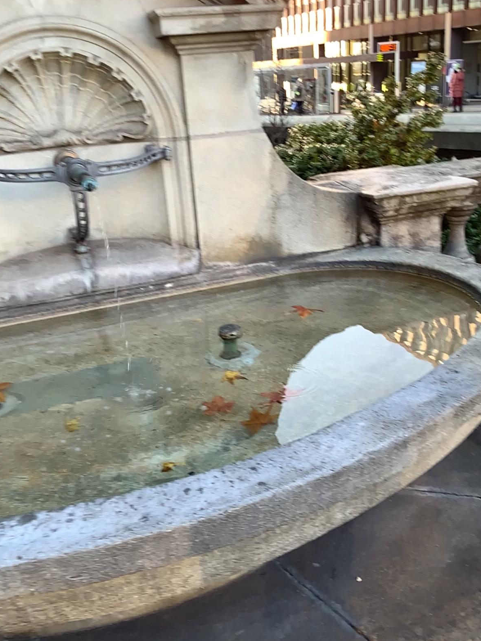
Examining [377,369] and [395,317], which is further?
[395,317]

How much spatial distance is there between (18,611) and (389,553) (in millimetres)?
1313

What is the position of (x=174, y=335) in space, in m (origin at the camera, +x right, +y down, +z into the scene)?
(-0.27, 0.06, 2.65)

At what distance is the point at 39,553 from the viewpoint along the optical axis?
1.23 meters

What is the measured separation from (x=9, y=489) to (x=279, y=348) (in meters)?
1.21

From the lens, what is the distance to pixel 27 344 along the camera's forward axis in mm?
2561

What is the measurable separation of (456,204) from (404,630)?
187cm

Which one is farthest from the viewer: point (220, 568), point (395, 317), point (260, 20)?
point (395, 317)

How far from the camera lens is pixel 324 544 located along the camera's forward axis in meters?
2.26

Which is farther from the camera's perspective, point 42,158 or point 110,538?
point 42,158

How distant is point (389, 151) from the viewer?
399 centimetres

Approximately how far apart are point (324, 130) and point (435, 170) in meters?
1.47

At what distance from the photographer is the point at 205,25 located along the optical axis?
230 centimetres

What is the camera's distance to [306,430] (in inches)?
66.4

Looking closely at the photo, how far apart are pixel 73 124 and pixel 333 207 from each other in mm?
1134

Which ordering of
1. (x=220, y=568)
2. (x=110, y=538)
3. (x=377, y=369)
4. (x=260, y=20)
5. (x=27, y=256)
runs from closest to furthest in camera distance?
(x=110, y=538), (x=220, y=568), (x=377, y=369), (x=260, y=20), (x=27, y=256)

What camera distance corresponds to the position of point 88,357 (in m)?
2.59

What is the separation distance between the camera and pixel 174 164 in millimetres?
2572

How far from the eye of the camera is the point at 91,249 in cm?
262

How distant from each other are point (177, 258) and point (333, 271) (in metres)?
0.69

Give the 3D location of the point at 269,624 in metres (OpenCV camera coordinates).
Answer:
(0.09, 0.92, 2.02)

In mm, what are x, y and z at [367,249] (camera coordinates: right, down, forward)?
(558, -309, 2836)

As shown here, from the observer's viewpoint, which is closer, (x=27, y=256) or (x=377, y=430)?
(x=377, y=430)
